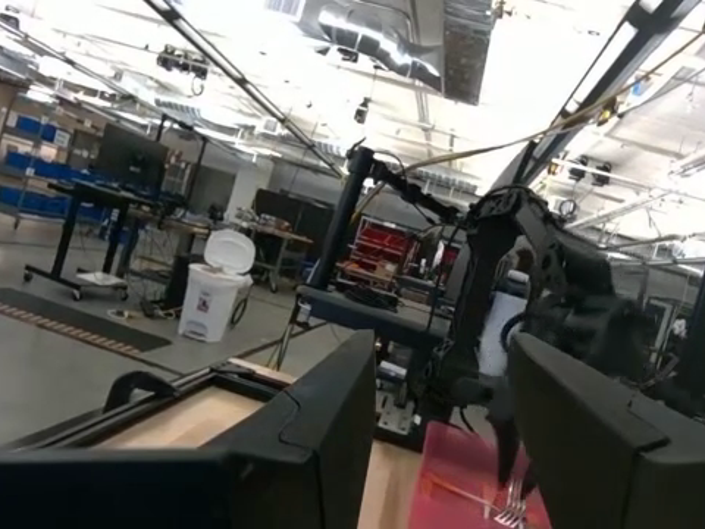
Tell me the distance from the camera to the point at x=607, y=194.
4.75m
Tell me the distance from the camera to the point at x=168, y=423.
0.61m
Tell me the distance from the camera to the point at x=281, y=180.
5.44m
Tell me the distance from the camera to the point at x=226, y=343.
3.59m
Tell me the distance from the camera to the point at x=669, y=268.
4.56m
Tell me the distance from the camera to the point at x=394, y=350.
1.07m
